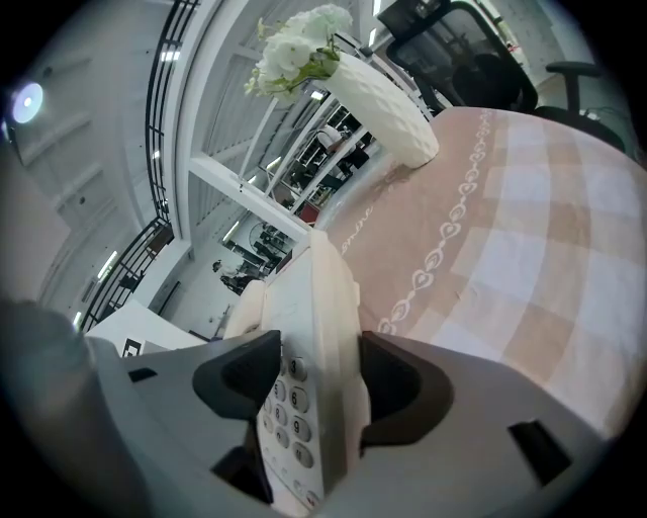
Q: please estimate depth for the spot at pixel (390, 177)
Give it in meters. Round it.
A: 0.25 meters
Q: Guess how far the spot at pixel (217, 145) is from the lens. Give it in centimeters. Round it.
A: 211 centimeters
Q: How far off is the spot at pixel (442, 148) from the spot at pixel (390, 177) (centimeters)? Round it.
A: 10 centimeters
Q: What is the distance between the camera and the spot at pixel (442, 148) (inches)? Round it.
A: 6 inches
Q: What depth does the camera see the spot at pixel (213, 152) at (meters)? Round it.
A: 2.16 meters
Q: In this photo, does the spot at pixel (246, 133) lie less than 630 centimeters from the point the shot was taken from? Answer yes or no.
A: Yes
